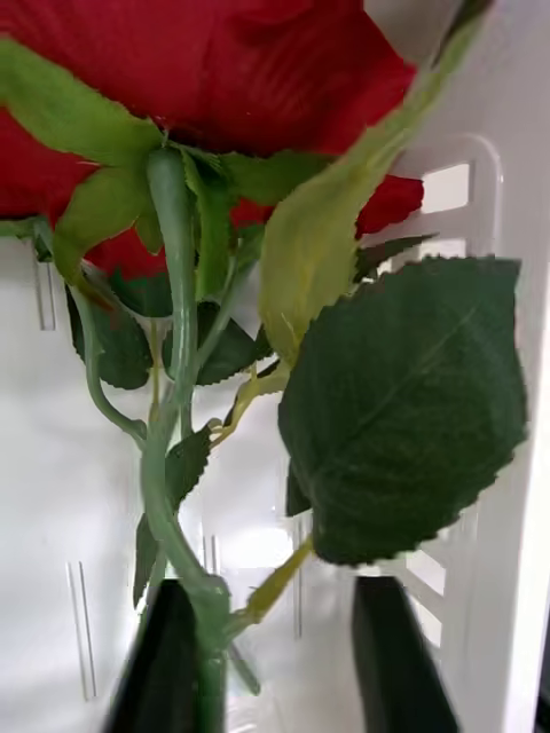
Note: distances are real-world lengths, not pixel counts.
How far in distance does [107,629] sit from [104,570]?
3.1cm

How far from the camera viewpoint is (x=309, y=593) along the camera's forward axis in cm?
24.6

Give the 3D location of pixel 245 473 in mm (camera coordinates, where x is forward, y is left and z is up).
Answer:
(220, 11, -52)

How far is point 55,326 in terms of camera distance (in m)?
0.182

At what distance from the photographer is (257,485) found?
0.225 meters

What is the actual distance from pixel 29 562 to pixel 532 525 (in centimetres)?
20.7

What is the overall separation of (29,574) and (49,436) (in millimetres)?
64

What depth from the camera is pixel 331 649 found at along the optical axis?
0.822 ft

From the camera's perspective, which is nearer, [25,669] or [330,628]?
[25,669]

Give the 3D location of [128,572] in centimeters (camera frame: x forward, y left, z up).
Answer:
(21.1, 6.6, -9.7)

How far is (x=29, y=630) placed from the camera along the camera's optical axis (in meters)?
0.201

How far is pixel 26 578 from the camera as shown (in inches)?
7.76

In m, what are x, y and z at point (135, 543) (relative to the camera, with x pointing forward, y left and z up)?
(0.209, 0.062, -0.082)

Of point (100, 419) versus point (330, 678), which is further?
point (330, 678)

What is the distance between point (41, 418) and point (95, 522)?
0.052m

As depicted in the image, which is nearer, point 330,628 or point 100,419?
point 100,419

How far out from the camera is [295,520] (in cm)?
23.9

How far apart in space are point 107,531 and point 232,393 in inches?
3.28

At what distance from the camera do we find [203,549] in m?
0.223

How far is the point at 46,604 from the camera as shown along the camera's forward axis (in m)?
0.202

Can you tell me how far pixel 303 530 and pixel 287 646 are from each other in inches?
2.60
